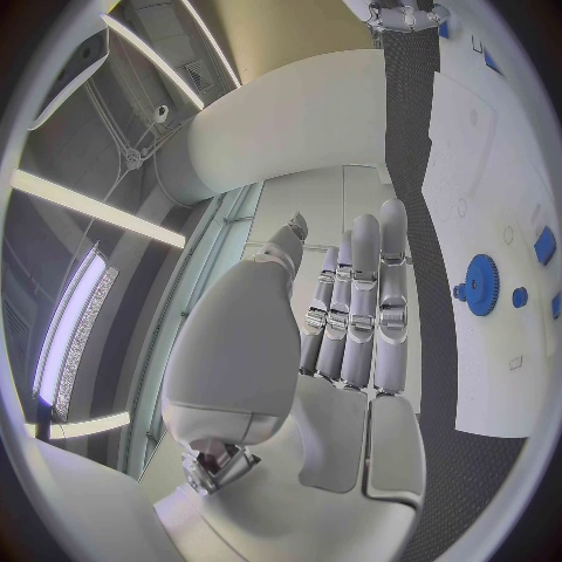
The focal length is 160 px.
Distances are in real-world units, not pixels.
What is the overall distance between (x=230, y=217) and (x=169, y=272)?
1.113 meters

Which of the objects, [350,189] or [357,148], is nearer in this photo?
[357,148]

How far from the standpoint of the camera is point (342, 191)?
1.373m

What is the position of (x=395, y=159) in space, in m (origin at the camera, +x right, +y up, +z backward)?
(0.406, 0.360, -0.430)

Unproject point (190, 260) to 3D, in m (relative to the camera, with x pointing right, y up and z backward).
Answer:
(-1.198, 0.229, -1.820)

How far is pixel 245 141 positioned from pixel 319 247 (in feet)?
3.025

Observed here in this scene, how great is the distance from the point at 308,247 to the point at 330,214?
341 millimetres

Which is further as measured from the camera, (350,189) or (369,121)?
(350,189)

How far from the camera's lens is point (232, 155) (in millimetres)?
1174

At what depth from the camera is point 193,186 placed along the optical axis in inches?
58.66

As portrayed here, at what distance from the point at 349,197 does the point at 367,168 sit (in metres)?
0.433

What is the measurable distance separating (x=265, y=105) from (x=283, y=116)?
148 mm

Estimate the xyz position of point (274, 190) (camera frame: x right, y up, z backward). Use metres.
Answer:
(-0.108, 0.847, -1.697)

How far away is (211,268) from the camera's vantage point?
78.20 inches

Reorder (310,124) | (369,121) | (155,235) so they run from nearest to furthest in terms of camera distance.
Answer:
(369,121), (310,124), (155,235)

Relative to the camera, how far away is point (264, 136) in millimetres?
1017

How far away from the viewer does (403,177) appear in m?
0.382

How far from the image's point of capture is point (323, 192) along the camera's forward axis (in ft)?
4.739

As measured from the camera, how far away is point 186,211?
1.888 meters

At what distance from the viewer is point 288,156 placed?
1115 mm

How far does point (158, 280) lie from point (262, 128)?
178.0cm

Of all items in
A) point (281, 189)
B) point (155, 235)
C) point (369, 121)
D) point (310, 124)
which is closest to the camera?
point (369, 121)

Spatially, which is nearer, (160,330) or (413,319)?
(413,319)
